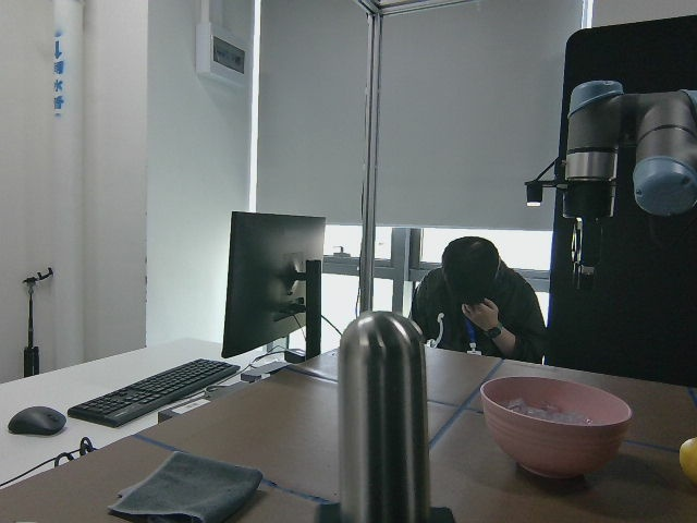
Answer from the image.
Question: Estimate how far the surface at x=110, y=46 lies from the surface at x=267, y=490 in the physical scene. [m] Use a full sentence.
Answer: Going straight from the surface at x=267, y=490 to the surface at x=110, y=46 covers 2.28 m.

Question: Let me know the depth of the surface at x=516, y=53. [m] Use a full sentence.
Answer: From the lens, the surface at x=516, y=53 is about 2.27 m away.

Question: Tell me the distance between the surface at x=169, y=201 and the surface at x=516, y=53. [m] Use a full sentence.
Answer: The surface at x=516, y=53 lies at a distance from the surface at x=169, y=201 of about 1.73 m.

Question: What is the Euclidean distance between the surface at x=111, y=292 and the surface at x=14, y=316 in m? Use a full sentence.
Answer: Going straight from the surface at x=111, y=292 to the surface at x=14, y=316 covers 0.56 m.

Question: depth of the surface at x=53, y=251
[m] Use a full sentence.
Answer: The surface at x=53, y=251 has a depth from the camera of 2.42 m.

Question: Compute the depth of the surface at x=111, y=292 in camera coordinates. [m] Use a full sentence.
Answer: The distance between the camera and the surface at x=111, y=292 comes out to 2.40 m.

